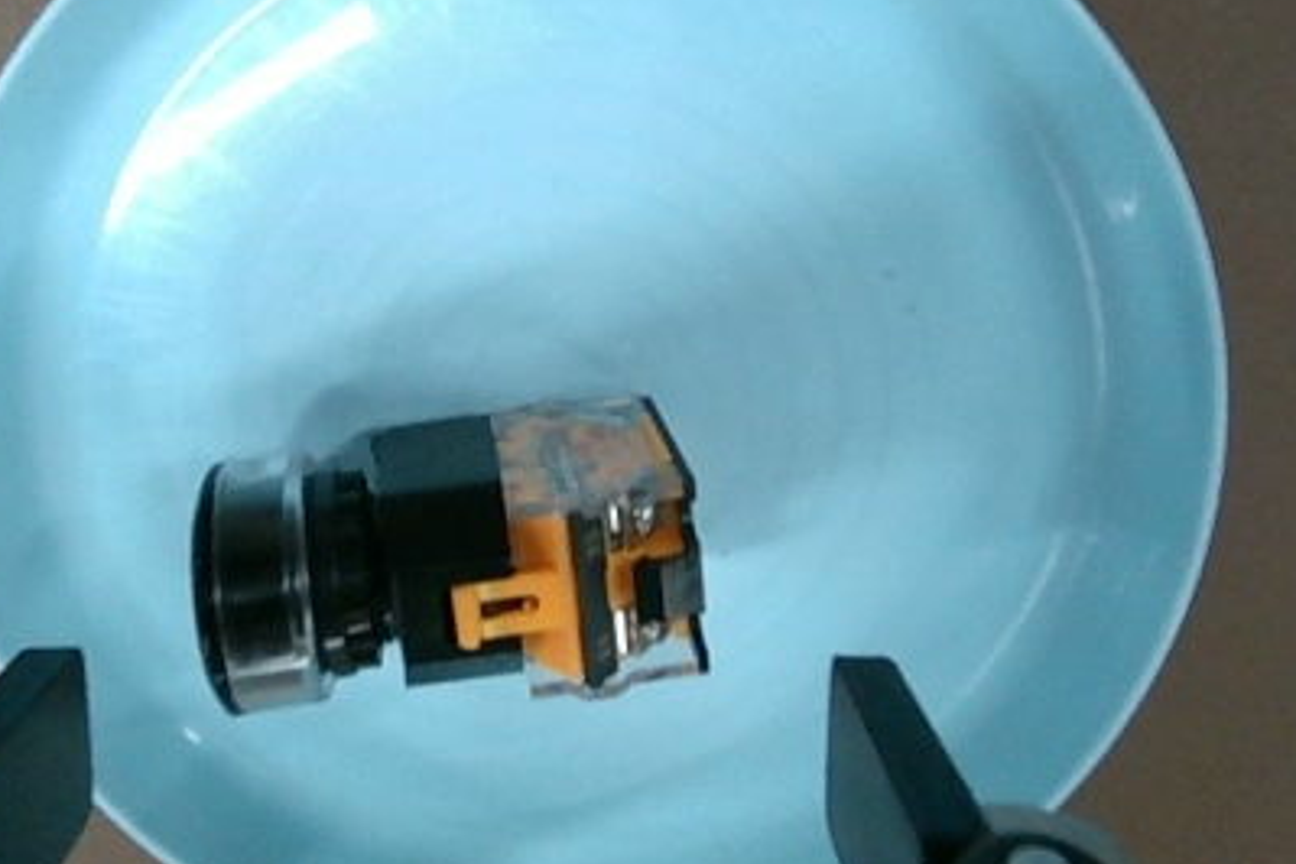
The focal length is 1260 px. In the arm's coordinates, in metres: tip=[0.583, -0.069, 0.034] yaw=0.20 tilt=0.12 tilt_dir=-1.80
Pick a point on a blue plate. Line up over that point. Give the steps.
Blue plate: pixel (579, 368)
Going straight down, the gripper lands at: (462, 698)
Gap right in the image ≈ 0.017 m
Gap up in the image ≈ 0.036 m
Image right, in the arm's axes = (cos(yaw), sin(yaw)) = (cos(0.20), sin(0.20)) = (0.980, 0.199)
Image up, in the arm's axes = (-sin(yaw), cos(yaw)) = (-0.199, 0.980)
Move = gap right · image right + gap up · image up = 0.017 · (0.980, 0.199) + 0.036 · (-0.199, 0.980) = (0.009, 0.039) m
Goal = tip + move = (0.583, -0.069) + (0.009, 0.039) = (0.592, -0.030) m
Distance to move = √(0.009² + 0.039²) = 0.040 m
Lined up before the move (within 0.02 m)? 0.040 ≥ 0.02, so no
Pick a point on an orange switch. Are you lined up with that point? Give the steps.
Orange switch: pixel (459, 553)
Going straight down, the gripper lands at: (462, 698)
Gap right in the image ≈ 0.002 m
Gap up in the image ≈ 0.023 m
Image right, in the arm's axes = (cos(yaw), sin(yaw)) = (cos(0.20), sin(0.20)) = (0.980, 0.199)
Image up, in the arm's axes = (-sin(yaw), cos(yaw)) = (-0.199, 0.980)
Move = gap right · image right + gap up · image up = 0.002 · (0.980, 0.199) + 0.023 · (-0.199, 0.980) = (-0.003, 0.023) m
Goal = tip + move = (0.583, -0.069) + (-0.003, 0.023) = (0.580, -0.046) m
Distance to move = √((-0.003)² + 0.023²) = 0.023 m
Lined up (within 0.02 m)? 0.023 ≥ 0.02, so no
